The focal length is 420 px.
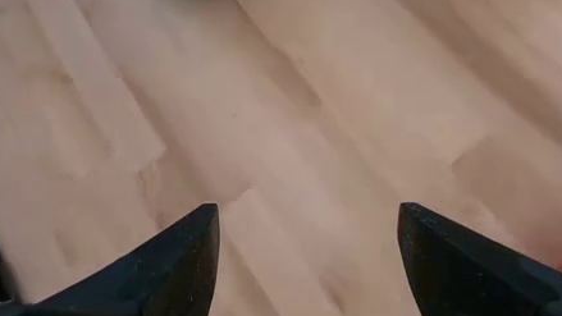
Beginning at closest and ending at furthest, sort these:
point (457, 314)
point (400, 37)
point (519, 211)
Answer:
1. point (457, 314)
2. point (519, 211)
3. point (400, 37)

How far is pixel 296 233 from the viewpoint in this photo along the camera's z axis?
0.346 meters

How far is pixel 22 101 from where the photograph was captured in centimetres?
43.3

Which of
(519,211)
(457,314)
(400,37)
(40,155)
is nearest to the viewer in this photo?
(457,314)

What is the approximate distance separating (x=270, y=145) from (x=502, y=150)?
0.187m

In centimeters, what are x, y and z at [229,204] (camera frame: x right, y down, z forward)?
(-4.5, 4.0, 36.3)

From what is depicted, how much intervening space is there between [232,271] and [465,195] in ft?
0.649

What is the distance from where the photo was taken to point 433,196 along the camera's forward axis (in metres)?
0.330

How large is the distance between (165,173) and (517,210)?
0.294m

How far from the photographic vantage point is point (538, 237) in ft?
1.014

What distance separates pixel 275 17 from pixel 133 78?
6.06 inches

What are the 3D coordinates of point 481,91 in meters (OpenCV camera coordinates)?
(0.165, -0.055, 0.340)

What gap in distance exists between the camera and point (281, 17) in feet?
1.285

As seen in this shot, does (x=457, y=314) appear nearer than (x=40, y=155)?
Yes

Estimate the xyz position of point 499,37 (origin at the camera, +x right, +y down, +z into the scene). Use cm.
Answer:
(18.3, -10.1, 34.6)

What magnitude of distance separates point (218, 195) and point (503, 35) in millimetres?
278

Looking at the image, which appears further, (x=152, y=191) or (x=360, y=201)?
(x=152, y=191)

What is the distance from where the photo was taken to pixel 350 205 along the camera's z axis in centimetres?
34.2

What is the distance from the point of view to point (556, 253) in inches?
11.99

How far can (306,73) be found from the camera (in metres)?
0.374

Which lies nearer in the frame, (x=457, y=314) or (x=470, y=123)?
(x=457, y=314)

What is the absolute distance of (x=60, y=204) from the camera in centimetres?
39.7

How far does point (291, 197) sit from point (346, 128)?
0.248 ft
